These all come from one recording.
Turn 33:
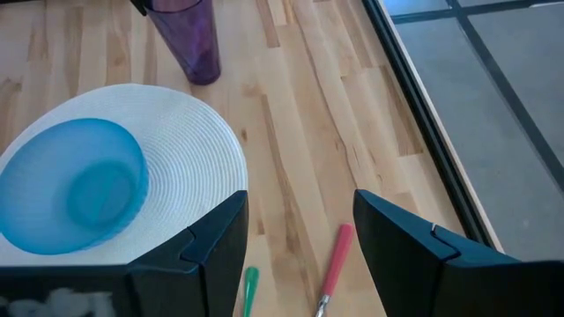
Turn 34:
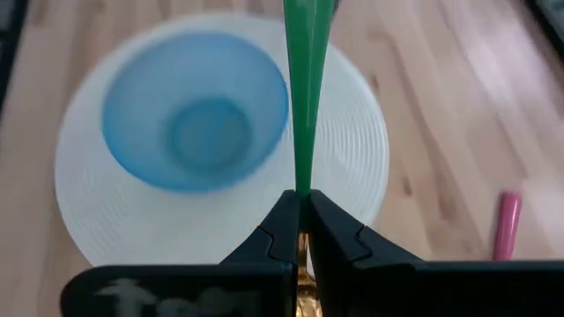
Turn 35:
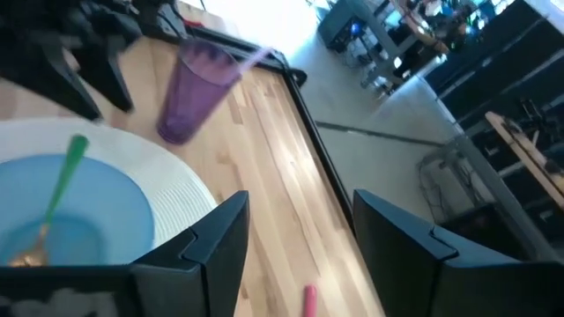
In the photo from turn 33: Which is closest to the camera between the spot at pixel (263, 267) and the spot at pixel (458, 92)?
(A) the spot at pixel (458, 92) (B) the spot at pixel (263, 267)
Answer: B
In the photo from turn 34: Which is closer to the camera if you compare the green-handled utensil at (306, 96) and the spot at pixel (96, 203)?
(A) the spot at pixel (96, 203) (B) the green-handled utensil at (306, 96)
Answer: B
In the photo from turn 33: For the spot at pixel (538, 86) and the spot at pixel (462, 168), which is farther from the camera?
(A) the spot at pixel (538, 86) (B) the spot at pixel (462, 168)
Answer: A
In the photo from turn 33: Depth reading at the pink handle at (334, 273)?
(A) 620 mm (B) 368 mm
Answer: B
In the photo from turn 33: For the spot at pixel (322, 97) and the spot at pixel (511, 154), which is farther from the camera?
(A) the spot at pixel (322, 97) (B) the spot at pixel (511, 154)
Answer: B
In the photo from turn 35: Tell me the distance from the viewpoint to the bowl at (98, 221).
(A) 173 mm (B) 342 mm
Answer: B
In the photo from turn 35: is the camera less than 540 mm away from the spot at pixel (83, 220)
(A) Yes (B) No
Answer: A
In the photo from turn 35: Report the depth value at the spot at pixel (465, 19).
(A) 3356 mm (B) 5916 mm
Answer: A
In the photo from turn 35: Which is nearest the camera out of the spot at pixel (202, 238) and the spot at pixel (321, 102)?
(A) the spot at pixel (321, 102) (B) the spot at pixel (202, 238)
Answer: B
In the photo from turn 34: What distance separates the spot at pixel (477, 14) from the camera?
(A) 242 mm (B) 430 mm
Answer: B
